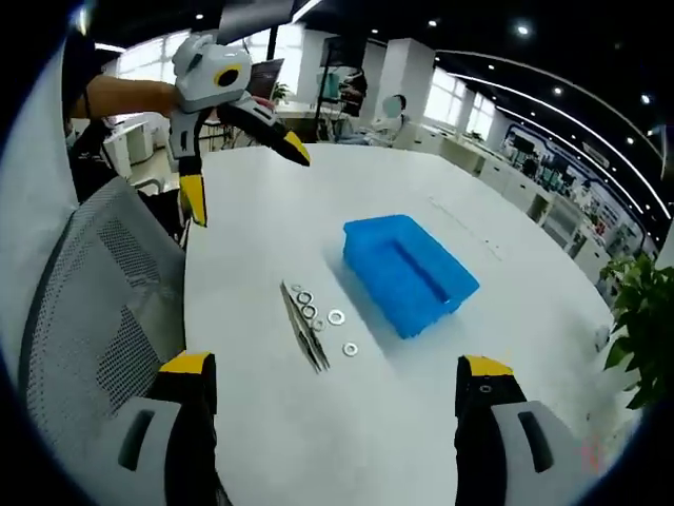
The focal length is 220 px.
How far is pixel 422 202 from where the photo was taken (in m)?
0.545

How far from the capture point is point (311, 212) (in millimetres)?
410

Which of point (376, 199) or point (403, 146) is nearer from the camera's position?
point (376, 199)

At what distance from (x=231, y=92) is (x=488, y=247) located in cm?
56.8

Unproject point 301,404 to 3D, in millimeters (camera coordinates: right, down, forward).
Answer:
(-35, 135, 172)

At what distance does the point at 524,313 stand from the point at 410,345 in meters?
0.275

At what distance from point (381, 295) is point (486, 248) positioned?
1.150ft

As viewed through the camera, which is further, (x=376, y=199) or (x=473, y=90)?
(x=473, y=90)

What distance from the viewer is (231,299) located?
0.241 metres

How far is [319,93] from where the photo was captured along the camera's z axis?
155.9cm

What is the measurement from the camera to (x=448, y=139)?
2.491 meters

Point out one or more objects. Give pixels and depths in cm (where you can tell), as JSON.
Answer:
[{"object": "container", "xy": [409, 271], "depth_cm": 32.9}, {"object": "grey mesh chair", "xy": [100, 316]}]

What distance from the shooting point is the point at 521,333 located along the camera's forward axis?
267 millimetres

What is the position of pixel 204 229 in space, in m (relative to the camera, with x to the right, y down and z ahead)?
(-0.227, -0.048, 0.326)

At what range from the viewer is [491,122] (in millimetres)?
4148

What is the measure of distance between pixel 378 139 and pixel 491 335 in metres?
2.230

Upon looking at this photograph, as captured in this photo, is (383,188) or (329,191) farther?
(383,188)

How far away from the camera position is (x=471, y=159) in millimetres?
2573
